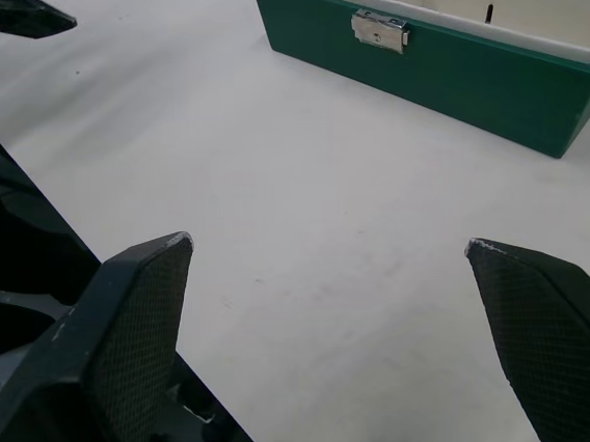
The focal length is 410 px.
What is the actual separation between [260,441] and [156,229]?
13.9 cm

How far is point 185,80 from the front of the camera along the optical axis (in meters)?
0.329

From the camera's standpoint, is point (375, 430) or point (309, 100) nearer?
point (375, 430)

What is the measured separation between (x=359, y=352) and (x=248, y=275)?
0.072m

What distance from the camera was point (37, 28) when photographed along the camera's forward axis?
0.237m

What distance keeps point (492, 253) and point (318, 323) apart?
0.386ft

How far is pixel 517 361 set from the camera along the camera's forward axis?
0.082 meters

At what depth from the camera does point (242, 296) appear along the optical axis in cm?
21.5

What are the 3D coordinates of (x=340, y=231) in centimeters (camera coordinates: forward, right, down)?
(22.2, 2.5, 0.6)

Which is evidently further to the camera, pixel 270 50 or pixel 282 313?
pixel 270 50

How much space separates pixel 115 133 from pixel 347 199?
19.7 centimetres

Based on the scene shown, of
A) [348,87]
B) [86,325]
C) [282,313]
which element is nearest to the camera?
[86,325]

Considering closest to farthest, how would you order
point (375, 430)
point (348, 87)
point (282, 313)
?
1. point (375, 430)
2. point (282, 313)
3. point (348, 87)

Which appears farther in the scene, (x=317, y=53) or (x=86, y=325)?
(x=317, y=53)

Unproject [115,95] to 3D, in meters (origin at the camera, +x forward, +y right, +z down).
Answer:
(0.341, -0.152, -0.106)

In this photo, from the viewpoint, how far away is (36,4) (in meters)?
0.229

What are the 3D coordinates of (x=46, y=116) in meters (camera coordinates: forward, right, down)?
(0.350, -0.217, -0.091)

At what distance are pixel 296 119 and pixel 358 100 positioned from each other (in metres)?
0.044

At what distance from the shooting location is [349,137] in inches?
10.07

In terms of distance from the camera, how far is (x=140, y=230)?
257 mm

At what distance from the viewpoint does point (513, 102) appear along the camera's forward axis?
0.204m

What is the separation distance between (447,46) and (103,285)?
0.205m

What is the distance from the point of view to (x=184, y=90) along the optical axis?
32.3 centimetres
